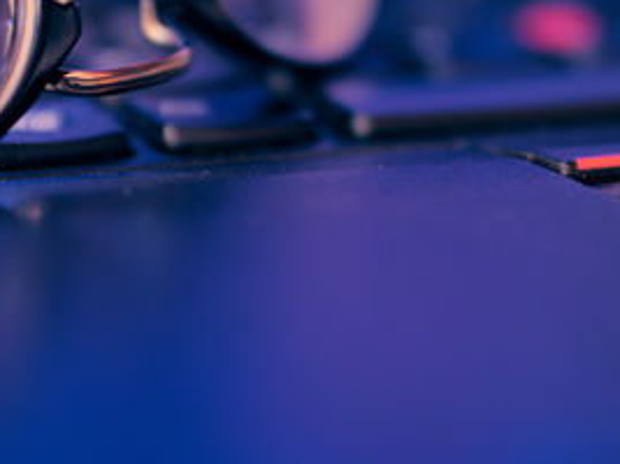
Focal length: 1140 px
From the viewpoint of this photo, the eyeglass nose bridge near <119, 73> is 0.096m away.
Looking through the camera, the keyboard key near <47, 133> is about 0.100m away.
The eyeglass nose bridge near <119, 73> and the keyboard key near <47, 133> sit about 0.010m from each other.
